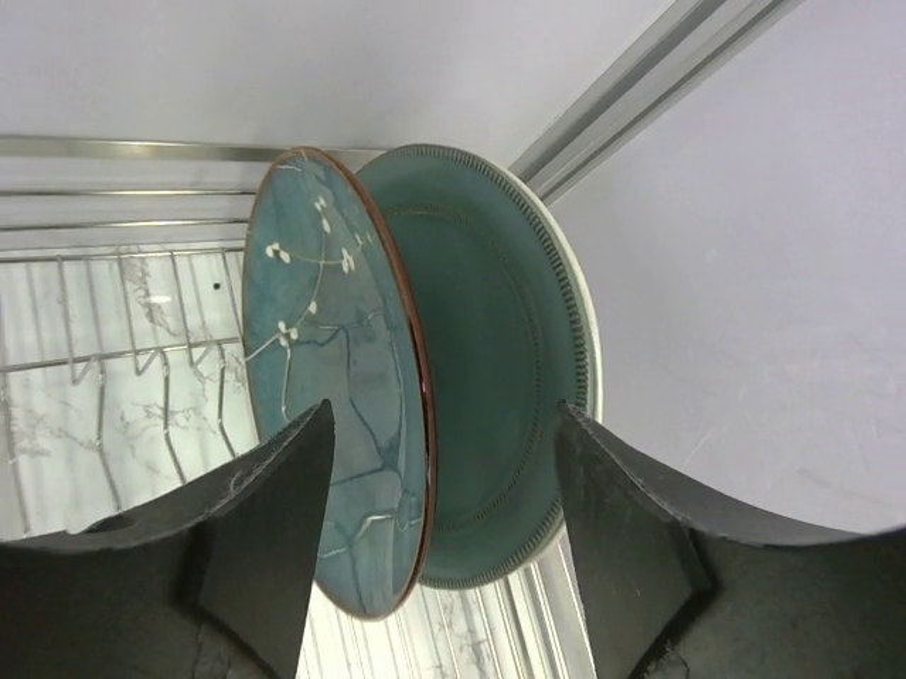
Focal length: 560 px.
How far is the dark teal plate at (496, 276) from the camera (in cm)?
25.0
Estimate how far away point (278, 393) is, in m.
0.315
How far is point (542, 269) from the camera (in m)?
0.226
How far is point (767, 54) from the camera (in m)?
0.259
